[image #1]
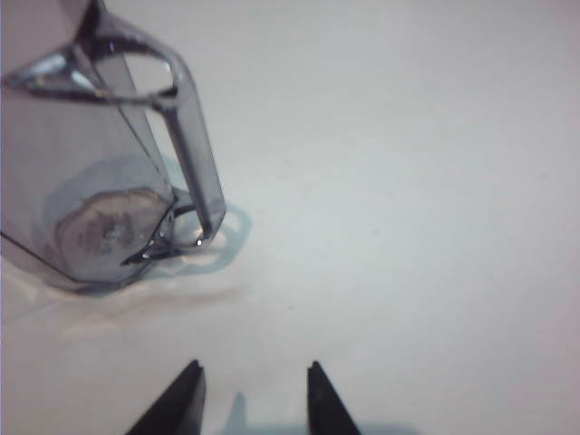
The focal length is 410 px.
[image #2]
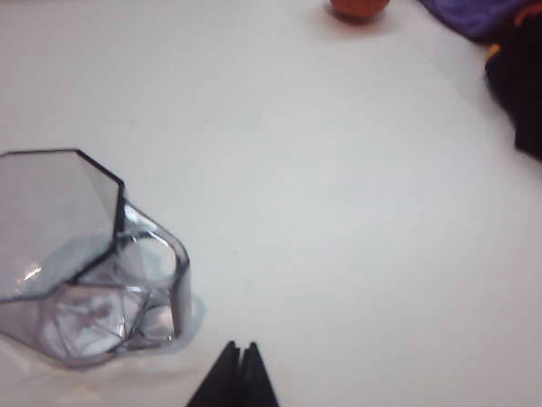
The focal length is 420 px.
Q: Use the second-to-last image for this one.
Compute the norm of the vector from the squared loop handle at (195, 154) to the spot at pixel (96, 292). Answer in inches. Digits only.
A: 3.5
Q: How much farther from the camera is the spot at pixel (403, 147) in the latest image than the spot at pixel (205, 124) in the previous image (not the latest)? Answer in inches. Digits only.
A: 4.5
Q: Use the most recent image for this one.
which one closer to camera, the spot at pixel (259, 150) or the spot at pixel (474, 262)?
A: spot at pixel (474, 262)
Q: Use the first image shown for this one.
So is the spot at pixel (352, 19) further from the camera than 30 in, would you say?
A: Nope
